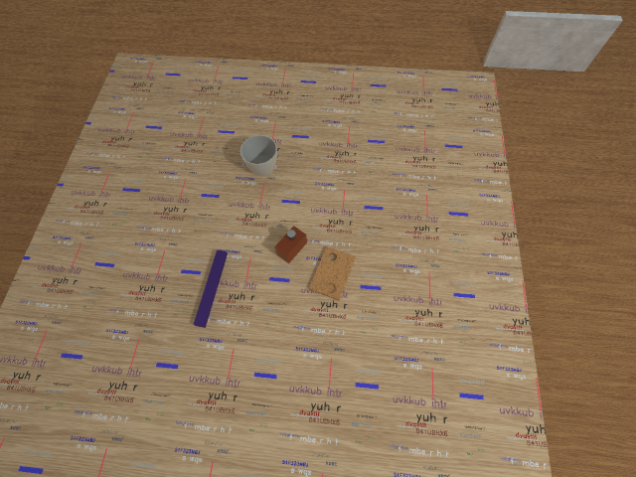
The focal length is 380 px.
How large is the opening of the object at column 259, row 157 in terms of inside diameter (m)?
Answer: 0.078
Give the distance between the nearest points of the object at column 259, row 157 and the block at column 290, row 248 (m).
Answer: 0.158
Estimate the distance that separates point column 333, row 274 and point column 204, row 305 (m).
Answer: 0.264
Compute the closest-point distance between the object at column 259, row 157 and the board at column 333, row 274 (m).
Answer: 0.224
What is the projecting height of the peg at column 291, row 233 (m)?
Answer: 0.016
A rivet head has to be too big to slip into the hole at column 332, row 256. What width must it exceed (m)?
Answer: 0.018
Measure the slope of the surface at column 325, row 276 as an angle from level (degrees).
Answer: 0
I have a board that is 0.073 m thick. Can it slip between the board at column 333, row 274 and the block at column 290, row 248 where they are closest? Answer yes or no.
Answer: no
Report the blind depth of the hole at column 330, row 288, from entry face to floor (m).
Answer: 0.005
